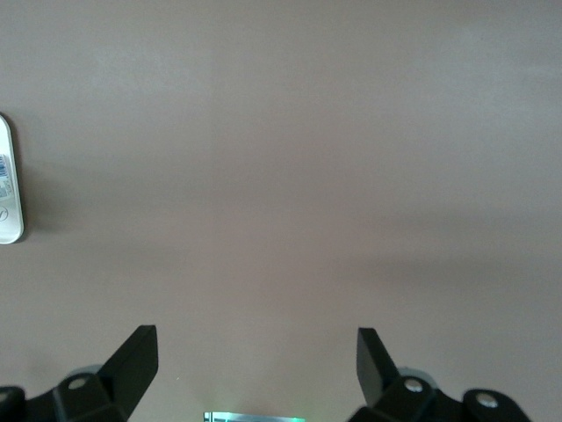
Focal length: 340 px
Input: Estimate depth: the spot at pixel x=307, y=116. Answer in m.
Output: 0.513 m.
Input: what is distance of the spot at pixel x=239, y=358 to the camera
Answer in m.
Output: 0.621 m.
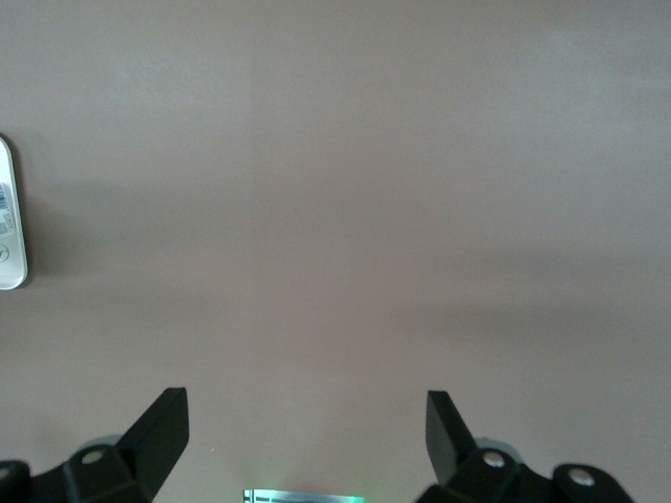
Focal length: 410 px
Input: Estimate depth: the spot at pixel x=27, y=472. Answer in m.
Output: 0.113 m.
Input: what is distance of the spot at pixel x=164, y=429 to the camera
Answer in m.
Output: 0.128 m.
